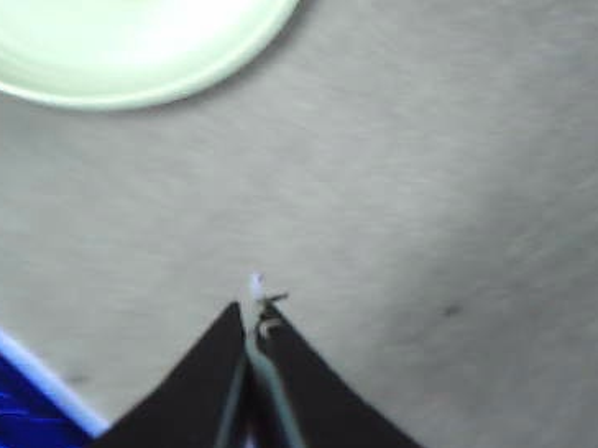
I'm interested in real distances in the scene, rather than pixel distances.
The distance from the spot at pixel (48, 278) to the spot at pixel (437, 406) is 6.8 in.
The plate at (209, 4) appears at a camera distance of 13.7 in.
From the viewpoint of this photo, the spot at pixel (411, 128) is 13.8 in away.
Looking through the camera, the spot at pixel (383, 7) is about 14.4 in away.
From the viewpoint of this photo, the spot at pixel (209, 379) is 3.9 in away.
